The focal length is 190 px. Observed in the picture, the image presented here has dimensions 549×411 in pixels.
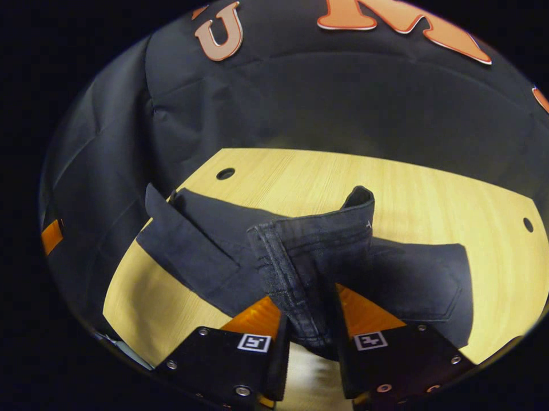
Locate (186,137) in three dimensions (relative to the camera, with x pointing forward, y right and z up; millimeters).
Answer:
(692, -400, 336)

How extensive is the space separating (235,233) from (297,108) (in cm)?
36.1

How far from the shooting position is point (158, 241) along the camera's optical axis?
33.2 cm

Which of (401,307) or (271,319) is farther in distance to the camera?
(401,307)

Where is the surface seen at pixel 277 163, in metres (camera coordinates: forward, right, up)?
(0.469, 0.004, 0.124)

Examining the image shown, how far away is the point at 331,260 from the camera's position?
0.126 metres

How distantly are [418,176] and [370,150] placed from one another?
0.140 meters

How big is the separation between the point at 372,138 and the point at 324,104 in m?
0.144

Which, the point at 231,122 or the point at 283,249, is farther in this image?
the point at 231,122

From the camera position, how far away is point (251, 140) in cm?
57.7

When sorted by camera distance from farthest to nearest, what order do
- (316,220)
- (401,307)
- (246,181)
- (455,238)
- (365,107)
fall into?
1. (246,181)
2. (365,107)
3. (455,238)
4. (401,307)
5. (316,220)

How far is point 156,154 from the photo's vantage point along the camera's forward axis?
0.824 meters

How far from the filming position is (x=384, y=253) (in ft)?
0.662

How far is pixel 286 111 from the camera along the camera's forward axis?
0.421 m

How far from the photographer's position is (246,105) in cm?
47.2

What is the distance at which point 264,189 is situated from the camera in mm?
399

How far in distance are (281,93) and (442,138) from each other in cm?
40.1

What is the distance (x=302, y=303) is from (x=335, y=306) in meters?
0.022

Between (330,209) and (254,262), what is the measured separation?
165 millimetres

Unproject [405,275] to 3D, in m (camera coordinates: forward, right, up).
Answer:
(0.167, 0.158, -0.100)

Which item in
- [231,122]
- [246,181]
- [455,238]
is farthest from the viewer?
[231,122]

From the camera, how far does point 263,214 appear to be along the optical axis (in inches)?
12.72

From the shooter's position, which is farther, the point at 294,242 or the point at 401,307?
the point at 401,307
